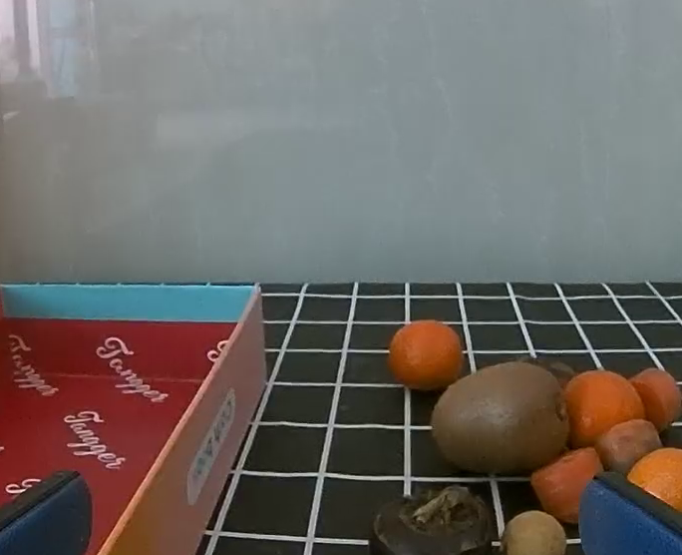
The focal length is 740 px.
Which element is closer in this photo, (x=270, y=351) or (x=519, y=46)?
(x=270, y=351)

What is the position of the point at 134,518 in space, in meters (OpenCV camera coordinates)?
(-0.061, 0.071, 0.206)

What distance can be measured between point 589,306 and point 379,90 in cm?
22.8

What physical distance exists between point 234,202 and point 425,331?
26.1cm

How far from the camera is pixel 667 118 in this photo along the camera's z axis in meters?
0.546

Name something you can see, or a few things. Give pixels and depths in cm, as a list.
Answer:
- dark wrinkled fruit (434, 539): 24.7 cm
- open red box (21, 417): 37.3 cm
- small tan longan (533, 544): 24.9 cm
- brown kiwi (501, 429): 30.0 cm

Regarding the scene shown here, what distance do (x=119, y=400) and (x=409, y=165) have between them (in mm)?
300

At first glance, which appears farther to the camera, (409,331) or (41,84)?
(41,84)

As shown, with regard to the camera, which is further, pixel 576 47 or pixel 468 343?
pixel 576 47

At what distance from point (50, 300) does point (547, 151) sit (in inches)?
15.01

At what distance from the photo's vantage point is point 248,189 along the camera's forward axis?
23.61 inches

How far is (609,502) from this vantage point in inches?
4.75

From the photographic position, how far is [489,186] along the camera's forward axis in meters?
0.577

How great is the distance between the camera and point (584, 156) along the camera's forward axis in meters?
0.562

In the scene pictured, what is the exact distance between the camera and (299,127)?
58.1cm

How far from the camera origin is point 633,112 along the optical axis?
0.548 metres

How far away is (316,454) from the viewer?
347mm

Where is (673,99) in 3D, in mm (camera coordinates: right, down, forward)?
(264, -143, 541)
